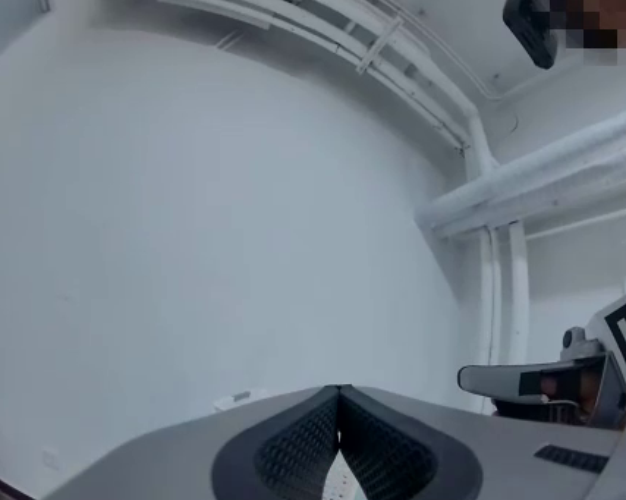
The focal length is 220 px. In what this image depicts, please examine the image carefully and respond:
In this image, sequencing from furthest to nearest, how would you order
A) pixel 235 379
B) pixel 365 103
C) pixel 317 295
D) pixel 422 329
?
1. pixel 365 103
2. pixel 422 329
3. pixel 317 295
4. pixel 235 379

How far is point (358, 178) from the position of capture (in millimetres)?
1266

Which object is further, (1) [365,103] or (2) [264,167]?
(1) [365,103]

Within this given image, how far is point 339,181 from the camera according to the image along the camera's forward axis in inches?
47.36

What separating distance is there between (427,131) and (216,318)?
2.195 m

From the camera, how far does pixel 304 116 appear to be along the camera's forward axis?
1.240 metres

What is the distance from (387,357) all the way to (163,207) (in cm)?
124.5

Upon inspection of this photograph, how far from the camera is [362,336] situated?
1004 millimetres

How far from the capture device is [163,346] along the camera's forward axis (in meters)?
0.696

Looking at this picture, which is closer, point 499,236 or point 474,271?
point 499,236

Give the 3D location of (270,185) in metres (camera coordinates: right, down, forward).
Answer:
(-0.200, -0.302, 1.035)

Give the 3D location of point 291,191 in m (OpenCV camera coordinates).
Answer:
(-0.107, -0.282, 1.068)

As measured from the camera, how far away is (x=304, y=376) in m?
0.851

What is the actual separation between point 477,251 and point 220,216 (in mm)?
1667

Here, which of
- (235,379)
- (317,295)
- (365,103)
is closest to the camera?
(235,379)

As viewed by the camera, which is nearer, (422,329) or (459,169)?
(422,329)

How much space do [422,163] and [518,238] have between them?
92.7 centimetres

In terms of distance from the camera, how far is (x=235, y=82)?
3.688 feet

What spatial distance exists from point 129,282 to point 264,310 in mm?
531

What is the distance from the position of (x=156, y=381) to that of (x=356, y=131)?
168.5 centimetres

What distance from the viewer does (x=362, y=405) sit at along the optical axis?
0.074 meters

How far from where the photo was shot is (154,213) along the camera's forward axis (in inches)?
31.91

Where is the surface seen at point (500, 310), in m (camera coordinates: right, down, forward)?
(1.010, 0.304, 0.930)
